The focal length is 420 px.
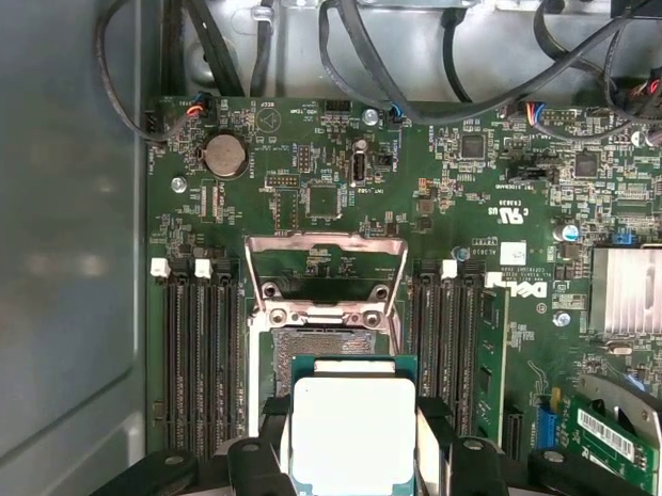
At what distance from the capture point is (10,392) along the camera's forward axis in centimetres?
12.6

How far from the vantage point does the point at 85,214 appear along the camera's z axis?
16.4 centimetres

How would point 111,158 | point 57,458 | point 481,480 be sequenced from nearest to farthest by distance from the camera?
point 481,480
point 57,458
point 111,158

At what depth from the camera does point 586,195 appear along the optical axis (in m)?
0.214

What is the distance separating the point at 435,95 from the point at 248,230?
0.400 ft

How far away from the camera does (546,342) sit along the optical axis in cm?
21.7

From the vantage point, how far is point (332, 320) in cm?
20.9

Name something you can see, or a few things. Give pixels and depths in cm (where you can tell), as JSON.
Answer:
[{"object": "cpu", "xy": [351, 430], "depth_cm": 14.3}, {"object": "socket", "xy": [325, 348]}]

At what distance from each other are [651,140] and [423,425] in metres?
0.193

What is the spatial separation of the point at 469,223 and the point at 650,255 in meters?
0.090

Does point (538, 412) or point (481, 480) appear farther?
point (538, 412)

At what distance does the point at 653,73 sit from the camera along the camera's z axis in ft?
0.681

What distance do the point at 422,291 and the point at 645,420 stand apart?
10.0 centimetres

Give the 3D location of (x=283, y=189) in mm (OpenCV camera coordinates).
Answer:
(-24, -30, 213)

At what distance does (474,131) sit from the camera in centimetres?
21.3

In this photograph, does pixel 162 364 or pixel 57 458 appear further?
pixel 162 364

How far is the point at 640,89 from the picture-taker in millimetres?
209

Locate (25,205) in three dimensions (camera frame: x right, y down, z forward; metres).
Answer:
(-0.095, -0.013, 0.130)
